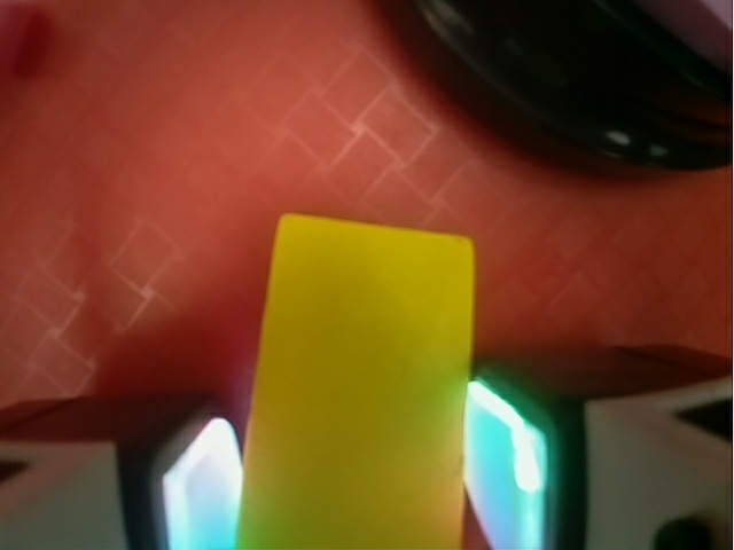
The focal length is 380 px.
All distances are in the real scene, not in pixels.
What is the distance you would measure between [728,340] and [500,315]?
0.163 ft

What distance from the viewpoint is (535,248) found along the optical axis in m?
0.061

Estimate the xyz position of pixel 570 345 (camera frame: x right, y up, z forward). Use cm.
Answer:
(3.9, -1.1, 6.4)

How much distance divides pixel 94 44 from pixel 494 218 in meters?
0.069

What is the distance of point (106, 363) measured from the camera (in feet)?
0.202

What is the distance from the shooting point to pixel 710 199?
0.202ft

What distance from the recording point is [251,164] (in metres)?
0.058

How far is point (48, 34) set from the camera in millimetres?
53

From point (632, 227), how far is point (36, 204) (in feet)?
0.325

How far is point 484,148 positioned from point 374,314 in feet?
0.103

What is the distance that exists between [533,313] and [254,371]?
4.8cm

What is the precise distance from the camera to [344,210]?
59 mm

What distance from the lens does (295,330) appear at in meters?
0.056

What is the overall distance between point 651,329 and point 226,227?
0.076 m

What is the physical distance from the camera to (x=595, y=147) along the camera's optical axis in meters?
0.052

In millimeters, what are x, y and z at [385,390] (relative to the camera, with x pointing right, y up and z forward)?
(6, -16, 56)

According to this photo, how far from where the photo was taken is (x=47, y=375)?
0.202ft

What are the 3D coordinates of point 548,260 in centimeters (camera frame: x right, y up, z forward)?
(3.3, 0.3, 6.2)
